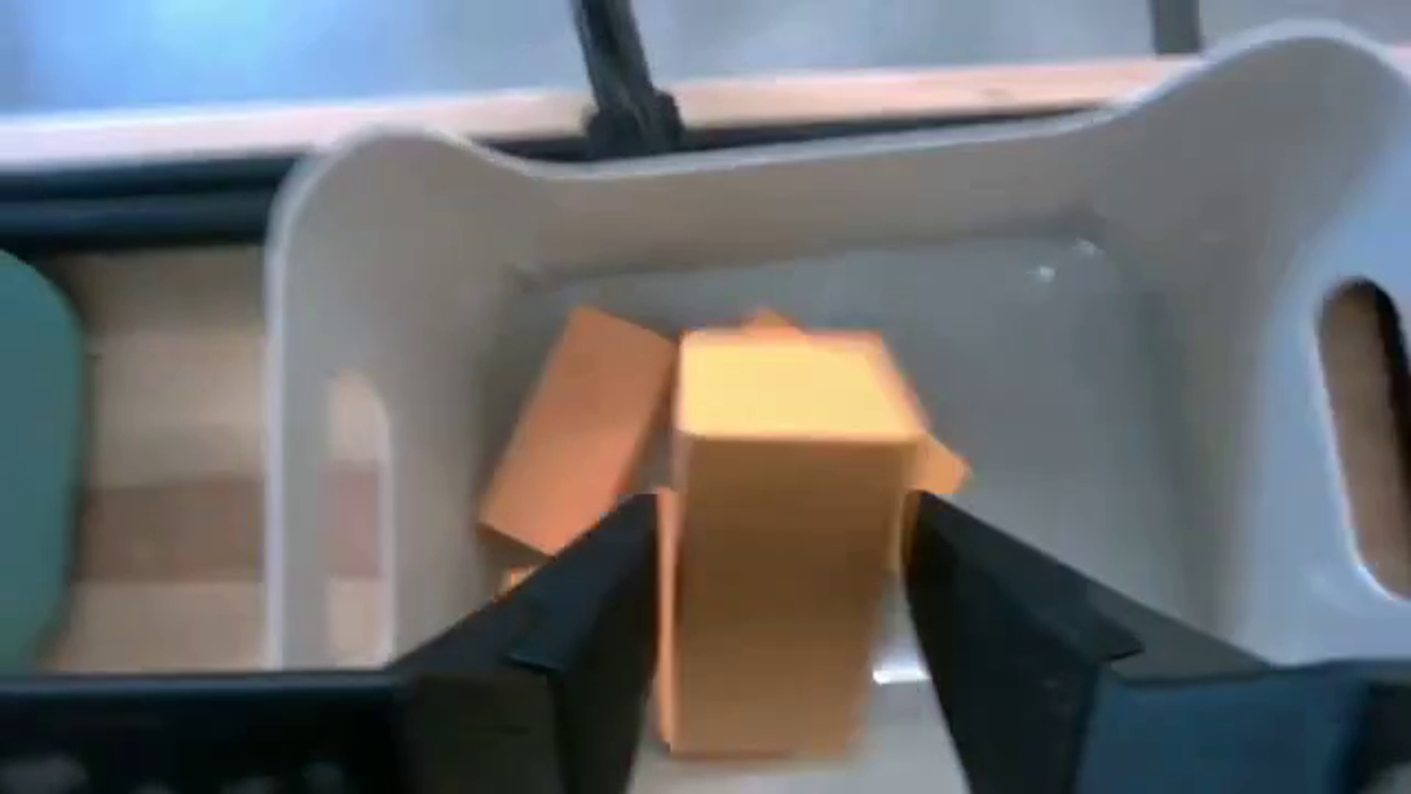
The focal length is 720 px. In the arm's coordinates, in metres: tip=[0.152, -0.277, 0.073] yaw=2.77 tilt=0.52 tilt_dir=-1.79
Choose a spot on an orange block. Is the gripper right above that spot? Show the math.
Orange block: at (785, 530)
Where the gripper would land: (787, 521)
Error right in the image ≈ 0.000 m
Error up in the image ≈ -0.001 m
Image right, in the arm's axes = (cos(yaw), sin(yaw)) = (cos(2.77), sin(2.77)) = (-0.932, 0.363)
Image up, in the arm's axes = (-sin(yaw), cos(yaw)) = (-0.363, -0.932)
Move = error right × image right + error up × image up = 0.000 × (-0.932, 0.363) + (-0.001) × (-0.363, -0.932) = (0.000, 0.001) m
New position = tip + move = (0.152, -0.277) + (0.000, 0.001) = (0.152, -0.276) m
Distance to move = √(0.000² + 0.001²) = 0.001 m
Lined up (within 0.02 m)? 0.001 < 0.02, so yes
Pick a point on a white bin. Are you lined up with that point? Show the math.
White bin: at (442, 199)
Where the gripper would land: (787, 521)
Error right in the image ≈ -0.071 m
Error up in the image ≈ 0.066 m
Image right, in the arm's axes = (cos(yaw), sin(yaw)) = (cos(2.77), sin(2.77)) = (-0.932, 0.363)
Image up, in the arm's axes = (-sin(yaw), cos(yaw)) = (-0.363, -0.932)
Move = error right × image right + error up × image up = -0.071 × (-0.932, 0.363) + 0.066 × (-0.363, -0.932) = (0.042, -0.087) m
New position = tip + move = (0.152, -0.277) + (0.042, -0.087) = (0.194, -0.364) m
Distance to move = √(0.042² + (-0.087)²) = 0.097 m
Lined up (within 0.02 m)? 0.097 ≥ 0.02, so no
